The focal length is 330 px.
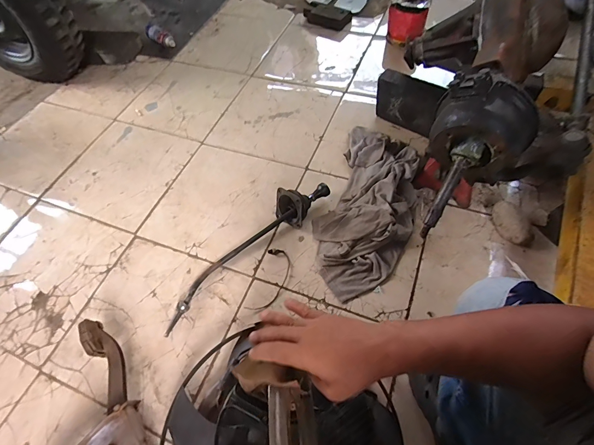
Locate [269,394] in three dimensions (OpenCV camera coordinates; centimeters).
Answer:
(-2.8, 18.1, 34.7)

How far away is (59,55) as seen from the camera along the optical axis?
120.7 cm

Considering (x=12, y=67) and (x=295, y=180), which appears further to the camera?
(x=12, y=67)

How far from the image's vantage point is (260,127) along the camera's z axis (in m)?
1.184

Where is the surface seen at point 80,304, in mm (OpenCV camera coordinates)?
(-587, 222, 897)

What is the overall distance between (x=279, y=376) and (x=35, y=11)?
1.355 metres

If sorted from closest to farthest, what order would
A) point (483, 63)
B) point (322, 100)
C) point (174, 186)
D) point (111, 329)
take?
point (483, 63) → point (111, 329) → point (174, 186) → point (322, 100)

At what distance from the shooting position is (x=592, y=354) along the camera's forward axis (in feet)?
0.948

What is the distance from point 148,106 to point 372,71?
0.881m

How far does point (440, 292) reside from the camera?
0.821 metres

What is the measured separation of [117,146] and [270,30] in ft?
2.696

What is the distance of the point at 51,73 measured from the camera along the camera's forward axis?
4.184 ft

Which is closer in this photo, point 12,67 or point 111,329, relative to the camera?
point 111,329

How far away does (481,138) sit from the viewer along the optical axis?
0.623 m

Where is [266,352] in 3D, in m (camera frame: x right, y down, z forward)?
(-0.035, 0.148, 0.376)

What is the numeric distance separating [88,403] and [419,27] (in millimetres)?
1632

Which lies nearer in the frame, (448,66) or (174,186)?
(448,66)

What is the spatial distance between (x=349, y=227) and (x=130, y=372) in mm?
655

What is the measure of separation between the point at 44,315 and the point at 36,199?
1.360ft

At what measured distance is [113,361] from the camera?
738 mm

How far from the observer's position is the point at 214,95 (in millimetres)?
1262

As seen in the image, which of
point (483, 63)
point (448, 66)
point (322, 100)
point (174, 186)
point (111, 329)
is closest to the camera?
point (483, 63)

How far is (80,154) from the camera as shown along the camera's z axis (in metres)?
1.148
